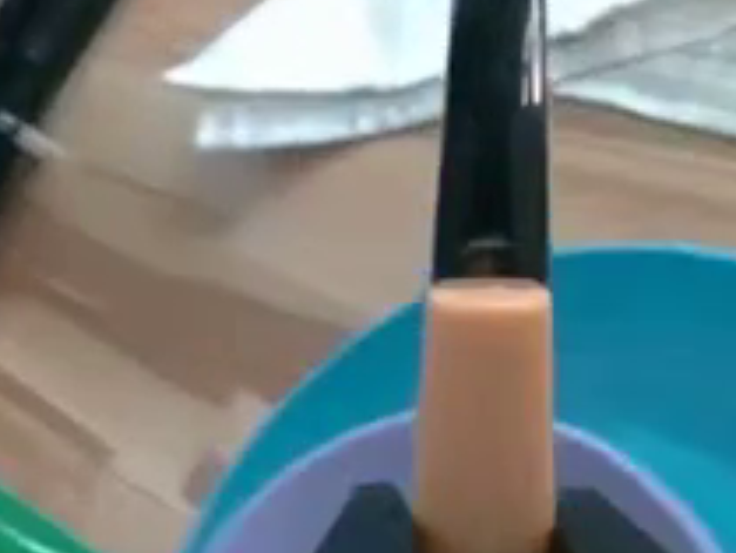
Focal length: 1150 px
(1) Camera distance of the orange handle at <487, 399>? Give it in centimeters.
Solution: Estimated at 9.6 cm.
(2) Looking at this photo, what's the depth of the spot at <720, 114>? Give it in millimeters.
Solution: About 346 mm from the camera.
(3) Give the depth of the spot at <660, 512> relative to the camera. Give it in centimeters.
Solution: The camera is 21.6 cm from the spot at <660, 512>.
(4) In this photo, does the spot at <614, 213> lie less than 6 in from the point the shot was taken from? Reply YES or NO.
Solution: NO.
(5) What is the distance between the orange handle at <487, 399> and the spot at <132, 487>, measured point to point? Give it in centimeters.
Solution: Just about 34.6 cm.
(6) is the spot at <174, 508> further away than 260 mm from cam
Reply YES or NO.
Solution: YES.
